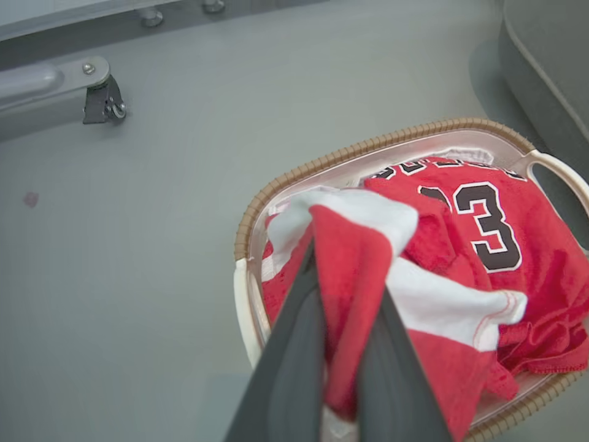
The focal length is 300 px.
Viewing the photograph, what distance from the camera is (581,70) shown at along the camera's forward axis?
0.278 m

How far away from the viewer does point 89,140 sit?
444 millimetres

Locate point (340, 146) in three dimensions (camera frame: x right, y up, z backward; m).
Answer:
(0.068, 0.110, -0.427)

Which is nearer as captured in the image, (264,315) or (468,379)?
(468,379)

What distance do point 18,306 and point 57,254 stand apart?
7.0 cm

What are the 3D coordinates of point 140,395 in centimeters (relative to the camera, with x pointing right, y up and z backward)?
(-16.4, -18.8, -33.9)

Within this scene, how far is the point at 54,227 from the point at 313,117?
0.375 meters

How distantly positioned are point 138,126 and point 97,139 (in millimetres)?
58

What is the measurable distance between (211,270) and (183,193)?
4.42 inches

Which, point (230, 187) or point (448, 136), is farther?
point (230, 187)

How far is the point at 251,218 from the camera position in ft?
0.790

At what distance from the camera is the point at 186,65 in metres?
0.482

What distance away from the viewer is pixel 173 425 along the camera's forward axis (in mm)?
327

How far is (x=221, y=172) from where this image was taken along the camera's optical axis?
1.380ft

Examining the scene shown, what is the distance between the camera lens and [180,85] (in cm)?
47.0

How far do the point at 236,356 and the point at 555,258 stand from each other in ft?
1.067

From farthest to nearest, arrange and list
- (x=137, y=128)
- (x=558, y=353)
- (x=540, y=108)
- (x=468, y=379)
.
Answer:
(x=137, y=128)
(x=540, y=108)
(x=558, y=353)
(x=468, y=379)

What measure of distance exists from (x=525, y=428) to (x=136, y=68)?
71.9 cm

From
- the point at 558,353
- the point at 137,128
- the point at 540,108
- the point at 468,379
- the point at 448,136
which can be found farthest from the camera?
the point at 137,128

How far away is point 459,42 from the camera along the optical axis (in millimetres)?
487

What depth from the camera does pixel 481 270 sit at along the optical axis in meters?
0.189

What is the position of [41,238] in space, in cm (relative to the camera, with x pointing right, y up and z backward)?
(-31.6, -2.2, -40.1)

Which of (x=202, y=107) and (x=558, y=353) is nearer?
(x=558, y=353)
